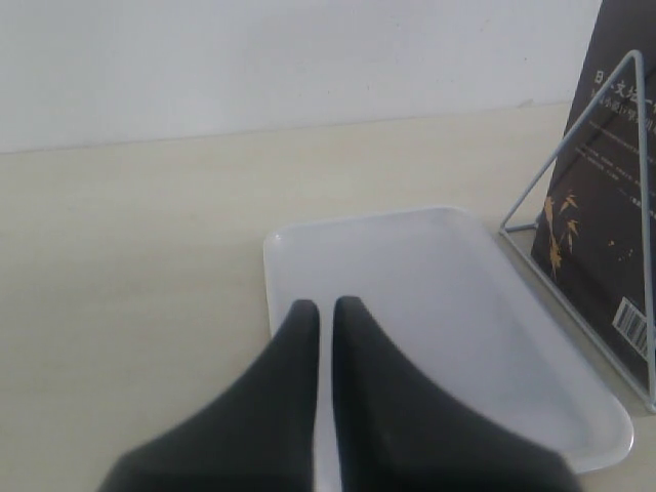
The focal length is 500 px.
(1) Compute the norm of the vector from pixel (271, 34) to the can at (420, 185). In meters, please. Use a full sentence.
Solution: This photo doesn't show any can.
(2) Can you see the black book cover? True or false?
Solution: True
(3) How far is pixel (652, 151) from me, looking through this camera? In meters, please. Use a full sentence.
Solution: From the viewpoint of this photo, pixel (652, 151) is 0.290 metres away.
(4) Next, the distance between pixel (231, 53) and the tray at (431, 297). In meters, please. Tell me briefly.
Solution: Straight-line distance, pixel (231, 53) to the tray at (431, 297): 0.399 metres.
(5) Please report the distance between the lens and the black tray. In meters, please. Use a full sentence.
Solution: There isn't a black tray in this view.
